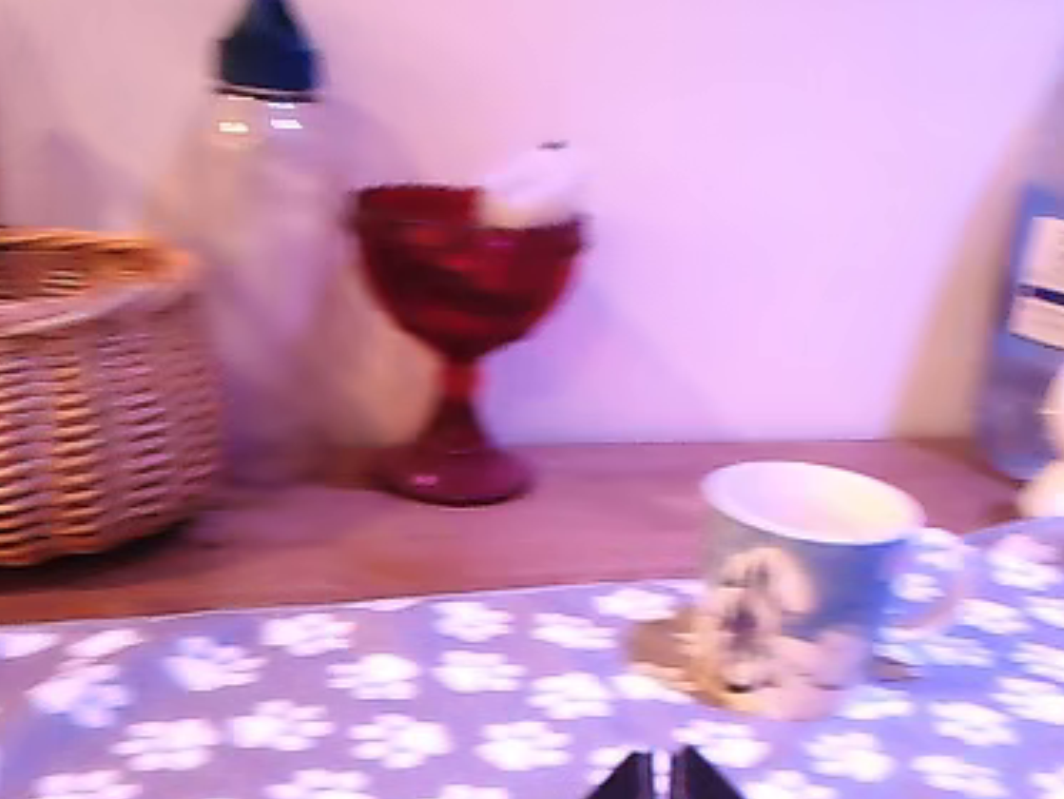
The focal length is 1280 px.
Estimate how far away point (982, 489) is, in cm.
77.8
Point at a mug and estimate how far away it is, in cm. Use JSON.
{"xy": [811, 543], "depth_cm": 46.9}
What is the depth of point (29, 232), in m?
0.628
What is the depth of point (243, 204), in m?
0.658
